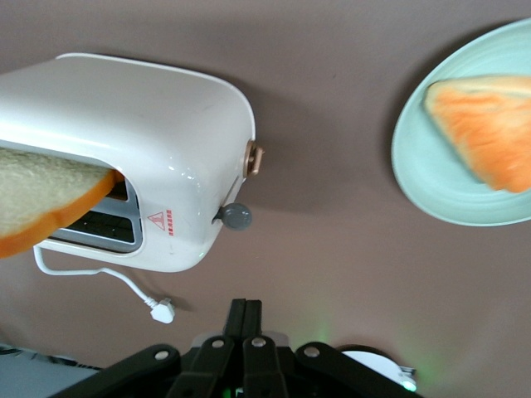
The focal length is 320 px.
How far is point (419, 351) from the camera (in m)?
0.520
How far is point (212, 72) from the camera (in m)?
0.325
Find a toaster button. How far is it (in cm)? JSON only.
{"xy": [236, 215], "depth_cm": 24.2}
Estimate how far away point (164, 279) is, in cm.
52.6
